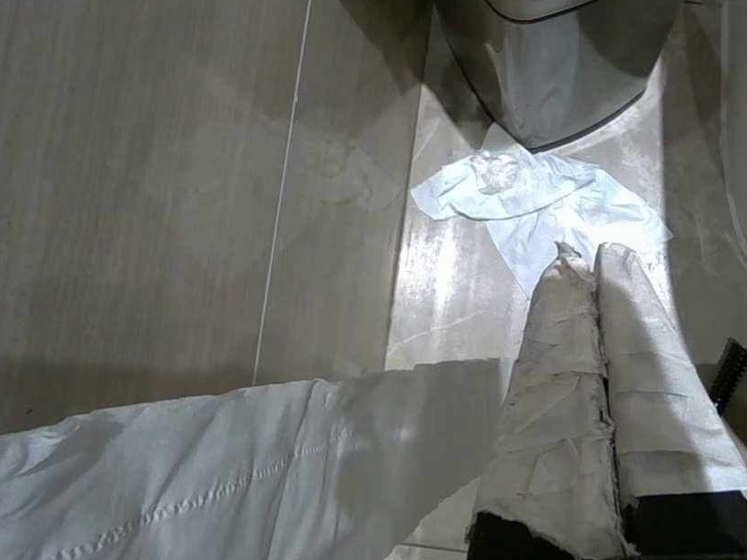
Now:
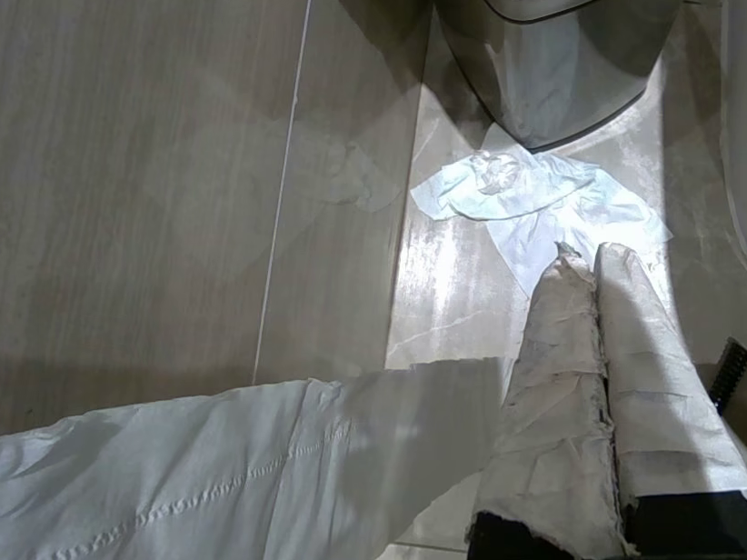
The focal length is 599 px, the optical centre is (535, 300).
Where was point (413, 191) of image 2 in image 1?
[414, 191]
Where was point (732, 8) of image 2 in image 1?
[732, 9]
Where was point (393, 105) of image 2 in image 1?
[393, 105]
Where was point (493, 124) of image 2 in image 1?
[494, 123]
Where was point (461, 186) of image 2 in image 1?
[461, 186]
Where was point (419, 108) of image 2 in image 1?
[419, 108]
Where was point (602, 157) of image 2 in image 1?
[602, 157]
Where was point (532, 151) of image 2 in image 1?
[532, 151]
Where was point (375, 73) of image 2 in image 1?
[375, 72]
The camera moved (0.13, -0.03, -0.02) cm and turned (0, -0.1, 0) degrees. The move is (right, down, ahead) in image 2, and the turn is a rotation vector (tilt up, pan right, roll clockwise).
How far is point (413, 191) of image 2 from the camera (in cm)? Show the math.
Match in image 1: (414, 191)
Lens distortion: small
Corrected for the turn = (414, 191) rotated by (0, 0.1, 0) degrees = (415, 191)
Shift in x = 415 - 413 = 2 px, too small to triangulate
Depth by eye ≈ 64.3 cm
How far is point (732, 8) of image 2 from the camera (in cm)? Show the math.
Match in image 1: (732, 9)
Lens distortion: small
Corrected for the turn = (732, 9) rotated by (0, 0.1, 0) degrees = (733, 9)
Shift in x = 733 - 732 = 1 px, too small to triangulate
Depth by eye ≈ 64.4 cm
